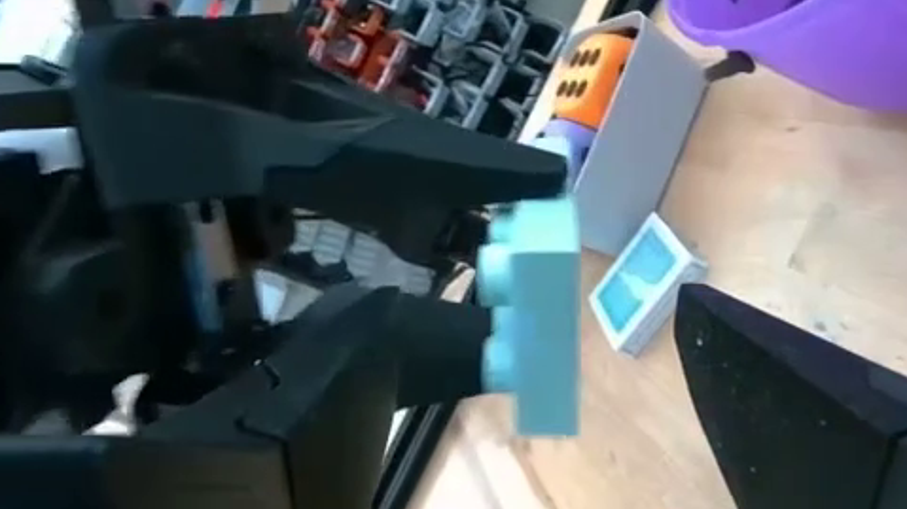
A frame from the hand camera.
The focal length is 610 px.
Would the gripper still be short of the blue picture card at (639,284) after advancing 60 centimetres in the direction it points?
Nope.

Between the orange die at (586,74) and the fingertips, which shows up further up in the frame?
The orange die at (586,74).

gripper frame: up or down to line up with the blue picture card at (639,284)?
down

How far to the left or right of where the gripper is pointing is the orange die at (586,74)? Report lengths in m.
0.081 to the right

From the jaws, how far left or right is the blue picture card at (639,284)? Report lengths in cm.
10.9 to the right

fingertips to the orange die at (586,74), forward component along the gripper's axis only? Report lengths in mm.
437

